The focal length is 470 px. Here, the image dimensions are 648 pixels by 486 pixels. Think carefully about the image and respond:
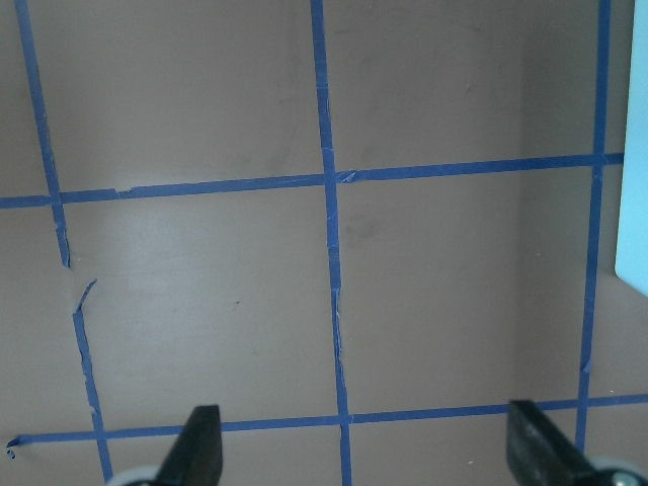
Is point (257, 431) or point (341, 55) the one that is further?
point (257, 431)

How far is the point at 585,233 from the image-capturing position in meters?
0.43

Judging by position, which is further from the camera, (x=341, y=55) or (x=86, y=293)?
(x=86, y=293)

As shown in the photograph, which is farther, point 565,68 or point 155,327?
point 155,327

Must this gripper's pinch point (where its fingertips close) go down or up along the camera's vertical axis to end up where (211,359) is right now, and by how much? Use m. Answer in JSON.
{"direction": "down", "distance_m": 0.056}

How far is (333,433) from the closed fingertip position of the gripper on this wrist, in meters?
0.34

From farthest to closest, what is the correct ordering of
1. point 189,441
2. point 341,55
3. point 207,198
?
point 207,198 → point 341,55 → point 189,441

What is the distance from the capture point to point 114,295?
1.448 feet

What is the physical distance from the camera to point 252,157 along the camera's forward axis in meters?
0.41

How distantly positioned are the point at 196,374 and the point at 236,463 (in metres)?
0.11

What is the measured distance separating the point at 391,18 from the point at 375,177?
0.13 m

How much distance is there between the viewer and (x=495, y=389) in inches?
18.31

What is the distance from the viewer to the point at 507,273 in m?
0.44

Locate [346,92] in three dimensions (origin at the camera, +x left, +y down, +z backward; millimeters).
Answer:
(-18, -128, -399)

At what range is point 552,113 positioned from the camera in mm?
404

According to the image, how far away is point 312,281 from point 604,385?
1.012 feet

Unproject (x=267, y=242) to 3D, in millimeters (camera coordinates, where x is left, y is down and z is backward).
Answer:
(53, -1, -430)

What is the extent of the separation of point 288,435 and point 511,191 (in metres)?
0.32

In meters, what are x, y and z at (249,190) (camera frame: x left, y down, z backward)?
(0.068, -0.046, -0.419)

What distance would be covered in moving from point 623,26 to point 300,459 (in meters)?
0.49

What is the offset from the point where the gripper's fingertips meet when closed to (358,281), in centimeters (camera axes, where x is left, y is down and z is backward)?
(-1.9, -2.1, -27.9)

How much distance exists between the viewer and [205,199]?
0.42 metres

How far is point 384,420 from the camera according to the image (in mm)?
473

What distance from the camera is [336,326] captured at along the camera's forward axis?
44.9 centimetres

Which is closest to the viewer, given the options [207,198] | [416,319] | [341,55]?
[341,55]

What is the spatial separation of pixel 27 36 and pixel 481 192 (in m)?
0.41

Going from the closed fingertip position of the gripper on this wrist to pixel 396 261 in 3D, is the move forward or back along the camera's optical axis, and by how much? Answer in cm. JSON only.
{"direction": "forward", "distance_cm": 27.4}
